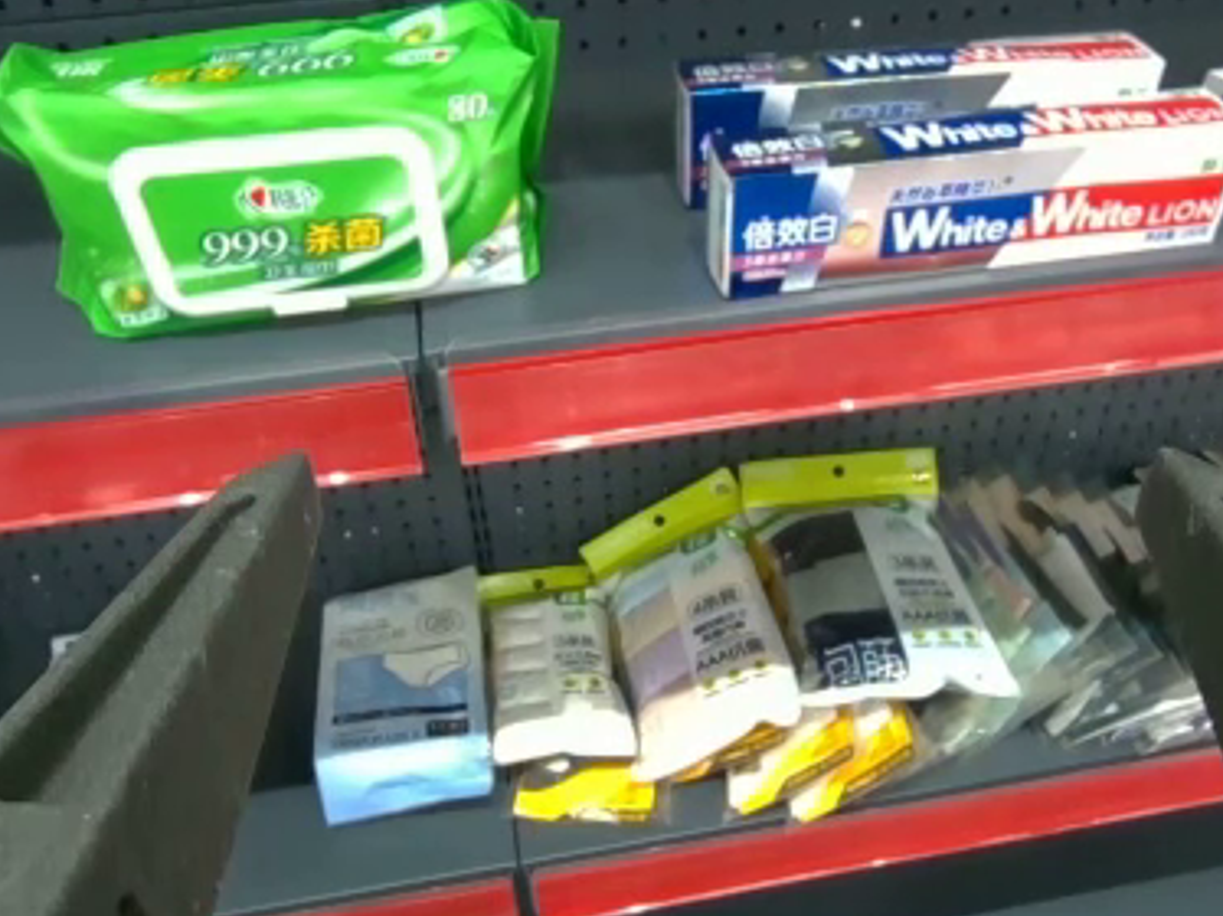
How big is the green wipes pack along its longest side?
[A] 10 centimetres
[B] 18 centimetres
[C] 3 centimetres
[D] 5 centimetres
[B]
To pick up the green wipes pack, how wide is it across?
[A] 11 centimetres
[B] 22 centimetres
[A]
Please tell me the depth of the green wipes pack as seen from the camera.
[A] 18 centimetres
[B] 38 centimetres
[B]
